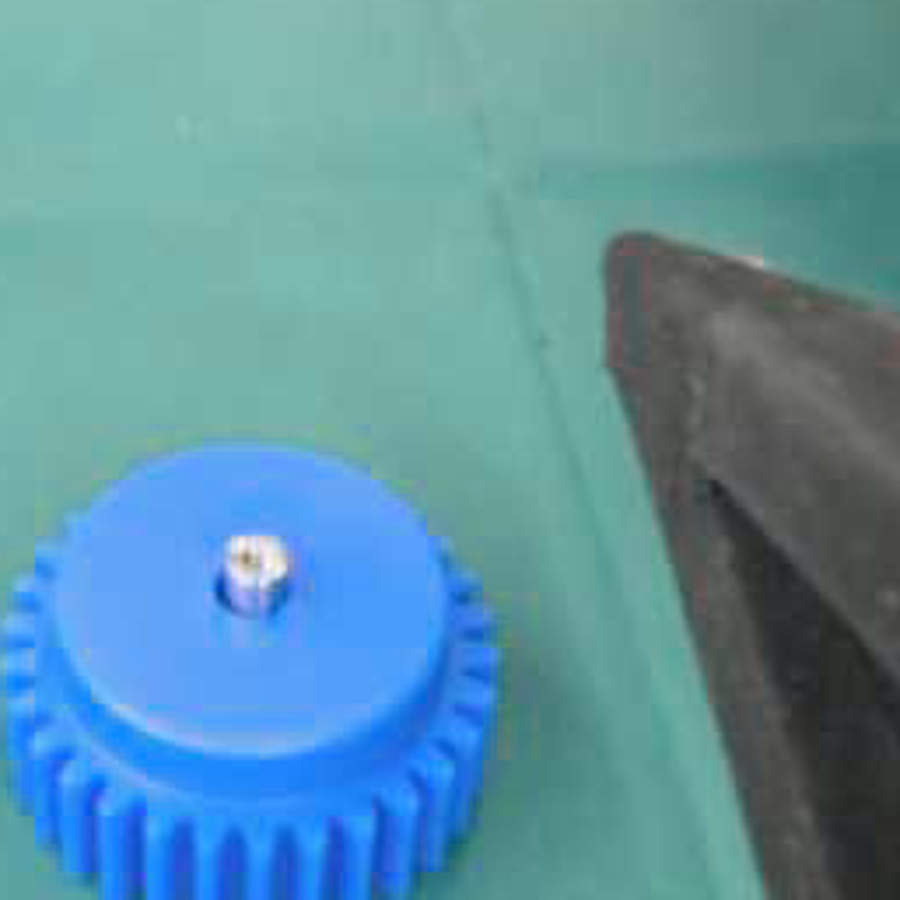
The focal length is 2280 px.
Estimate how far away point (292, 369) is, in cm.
49.7
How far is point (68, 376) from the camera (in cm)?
49.5
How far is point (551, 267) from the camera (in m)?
0.523
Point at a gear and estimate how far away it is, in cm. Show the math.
Location: (246, 649)
Endpoints: (5, 691), (495, 691)
Size in the image = 495 - 5 = 490 px
Real size ~ 8.8 cm
Depth = focal length * real size / size in the image = 2280 * 8.8 / 490 = 40.9 cm
